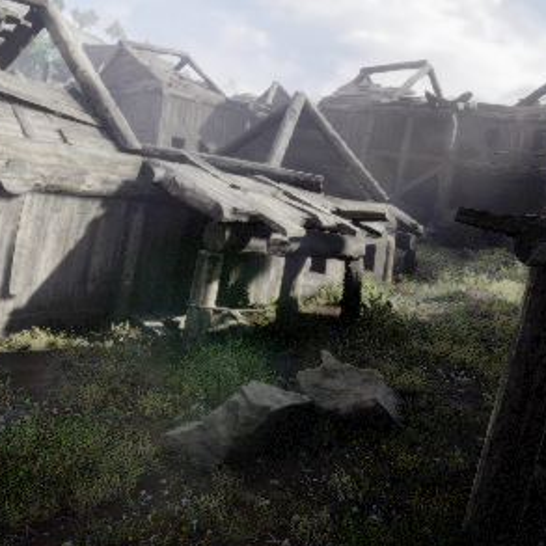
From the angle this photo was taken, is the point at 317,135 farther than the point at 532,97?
No

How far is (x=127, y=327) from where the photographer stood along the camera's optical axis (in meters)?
11.0

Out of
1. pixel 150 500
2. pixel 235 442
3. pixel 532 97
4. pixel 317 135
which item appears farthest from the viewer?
pixel 532 97

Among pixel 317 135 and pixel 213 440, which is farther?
pixel 317 135

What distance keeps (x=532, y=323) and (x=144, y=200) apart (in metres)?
8.39

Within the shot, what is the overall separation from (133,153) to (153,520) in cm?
733

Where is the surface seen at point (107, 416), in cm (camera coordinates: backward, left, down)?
(-781, 199, 171)

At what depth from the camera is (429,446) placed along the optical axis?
7.72m

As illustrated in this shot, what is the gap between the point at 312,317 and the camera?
13.5m

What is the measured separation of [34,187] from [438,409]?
7.26m

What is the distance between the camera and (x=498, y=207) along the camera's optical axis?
28.3 m

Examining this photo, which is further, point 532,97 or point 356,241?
point 532,97

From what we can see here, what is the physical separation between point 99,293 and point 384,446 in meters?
6.39

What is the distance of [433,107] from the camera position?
2876cm

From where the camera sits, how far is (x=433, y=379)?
1005 centimetres

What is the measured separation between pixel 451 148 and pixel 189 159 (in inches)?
733

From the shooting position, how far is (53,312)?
35.6 feet

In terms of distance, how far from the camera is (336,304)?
616 inches

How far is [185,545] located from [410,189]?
83.9 ft

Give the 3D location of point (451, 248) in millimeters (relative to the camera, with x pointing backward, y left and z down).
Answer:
(-24904, -7700, -1100)

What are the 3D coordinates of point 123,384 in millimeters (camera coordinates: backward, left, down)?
(-8601, 1987, 1468)

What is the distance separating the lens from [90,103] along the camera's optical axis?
39.6ft

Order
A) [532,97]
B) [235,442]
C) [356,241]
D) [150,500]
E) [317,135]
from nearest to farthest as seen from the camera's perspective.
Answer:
[150,500], [235,442], [356,241], [317,135], [532,97]
